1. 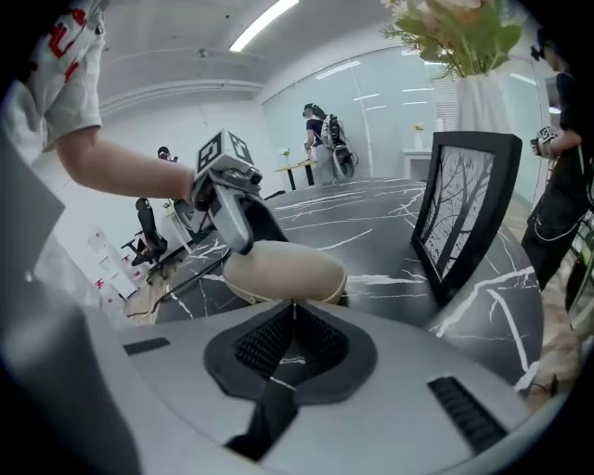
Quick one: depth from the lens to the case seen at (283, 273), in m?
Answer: 0.13 meters, roughly.
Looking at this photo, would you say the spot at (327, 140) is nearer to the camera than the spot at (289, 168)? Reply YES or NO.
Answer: YES
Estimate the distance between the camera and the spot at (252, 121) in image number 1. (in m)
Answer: Close to 2.81 meters.
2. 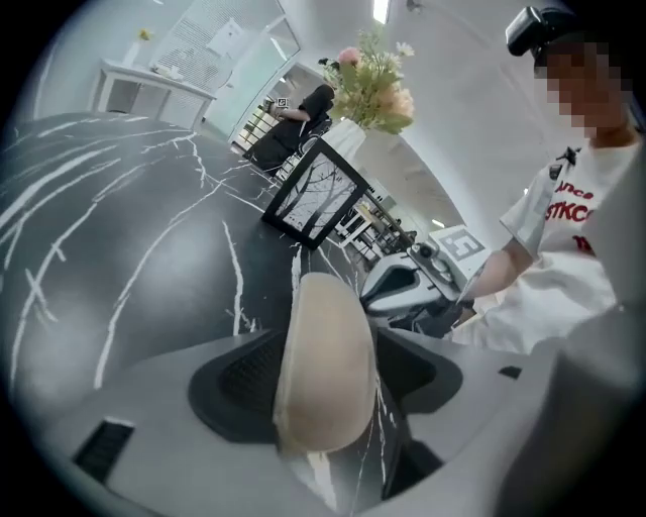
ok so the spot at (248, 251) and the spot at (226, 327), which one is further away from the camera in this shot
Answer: Probably the spot at (248, 251).
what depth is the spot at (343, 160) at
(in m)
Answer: Around 0.21 meters.
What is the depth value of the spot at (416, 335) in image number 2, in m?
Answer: Depth: 0.07 meters.
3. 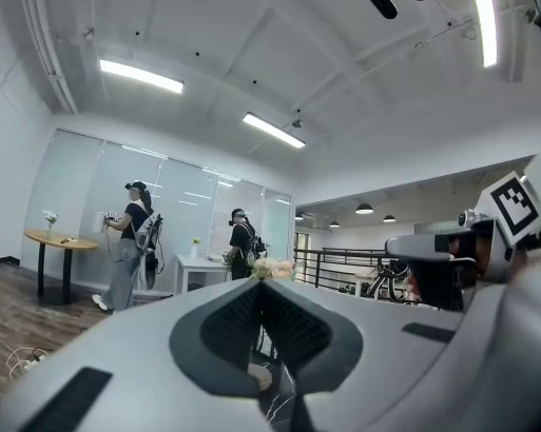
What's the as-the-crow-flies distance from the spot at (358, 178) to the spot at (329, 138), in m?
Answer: Around 1.41 meters.
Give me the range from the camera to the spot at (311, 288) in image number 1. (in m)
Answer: The depth is 0.12 meters.
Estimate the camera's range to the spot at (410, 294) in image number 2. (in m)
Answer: Somewhere near 0.17 meters.
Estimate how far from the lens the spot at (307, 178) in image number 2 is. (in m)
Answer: The depth is 0.22 meters.
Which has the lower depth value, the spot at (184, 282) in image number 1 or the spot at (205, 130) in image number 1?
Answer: Should be the spot at (184, 282) in image number 1.
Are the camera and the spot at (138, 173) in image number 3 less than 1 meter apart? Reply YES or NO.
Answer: NO
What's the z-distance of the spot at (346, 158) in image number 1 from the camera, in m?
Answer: It's roughly 1.93 meters from the lens.
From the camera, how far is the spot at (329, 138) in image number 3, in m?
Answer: I'd say 3.65 meters.
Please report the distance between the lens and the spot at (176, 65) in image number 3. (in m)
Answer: Looks like 1.68 meters.
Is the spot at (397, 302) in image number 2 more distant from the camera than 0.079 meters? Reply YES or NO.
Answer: YES
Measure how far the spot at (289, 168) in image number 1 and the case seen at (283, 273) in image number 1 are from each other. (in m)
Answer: Straight line: 2.23 meters.
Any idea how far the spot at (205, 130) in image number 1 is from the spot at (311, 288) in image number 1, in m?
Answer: They're about 3.56 meters apart.
